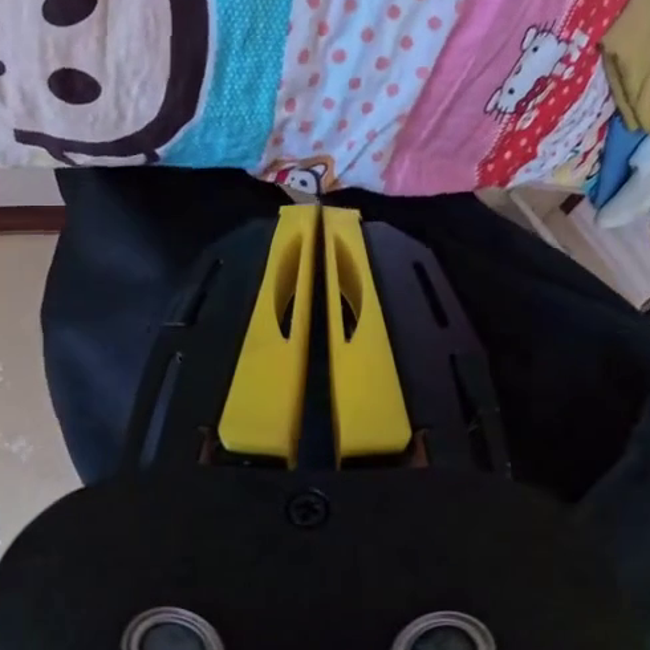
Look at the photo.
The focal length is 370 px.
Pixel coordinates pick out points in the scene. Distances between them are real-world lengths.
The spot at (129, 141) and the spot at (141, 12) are 3.1 in apart.
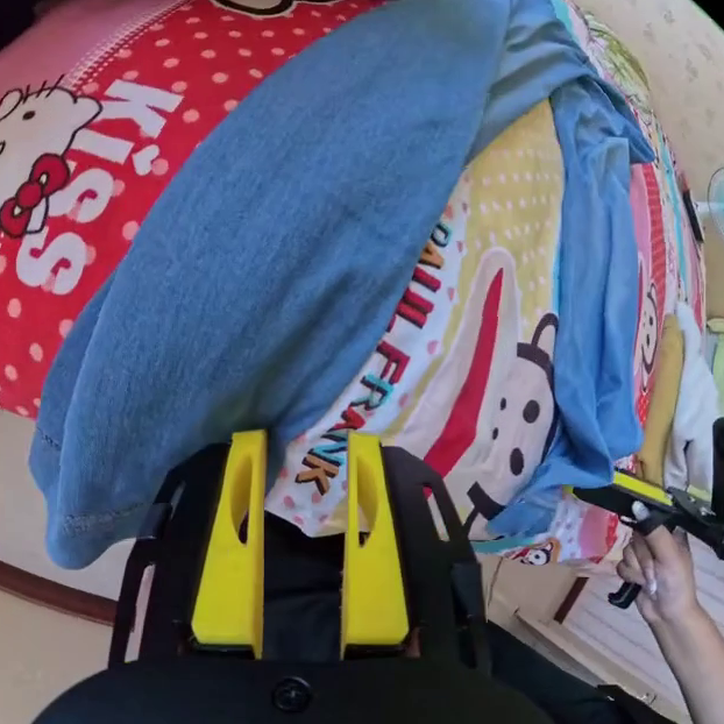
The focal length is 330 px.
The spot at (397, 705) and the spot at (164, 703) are 1.6 in apart.
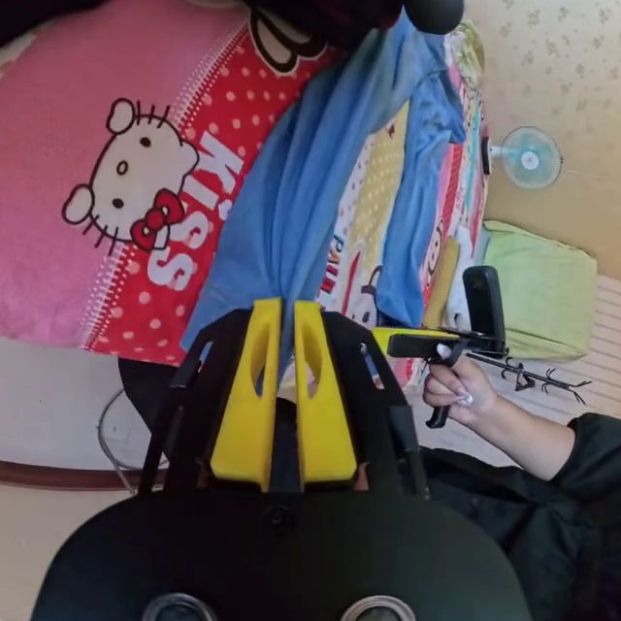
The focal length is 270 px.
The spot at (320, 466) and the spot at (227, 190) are 9.2 in apart.
